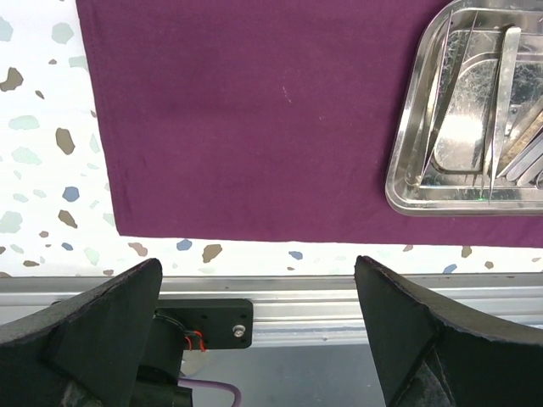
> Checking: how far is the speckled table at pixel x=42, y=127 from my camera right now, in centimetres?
About 23.3 centimetres
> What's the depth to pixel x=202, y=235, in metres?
About 0.291 metres
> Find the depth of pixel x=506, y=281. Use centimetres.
About 35.9 centimetres
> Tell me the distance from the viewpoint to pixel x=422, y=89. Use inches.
About 9.3 inches
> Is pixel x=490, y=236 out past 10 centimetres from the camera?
Yes
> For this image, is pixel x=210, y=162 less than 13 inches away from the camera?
Yes
